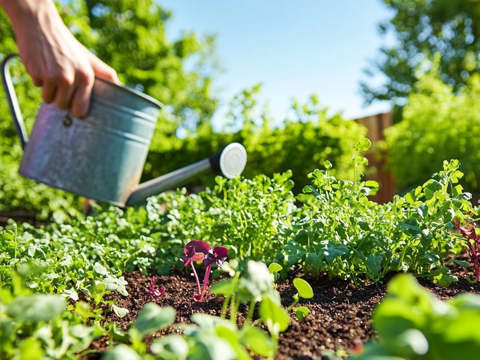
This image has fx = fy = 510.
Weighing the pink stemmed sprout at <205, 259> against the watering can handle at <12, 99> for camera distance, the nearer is the pink stemmed sprout.
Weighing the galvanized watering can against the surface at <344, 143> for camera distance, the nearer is the galvanized watering can.
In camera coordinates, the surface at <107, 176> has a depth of 725 mm.
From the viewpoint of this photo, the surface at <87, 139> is 700 mm away.
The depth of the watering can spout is 775 mm.
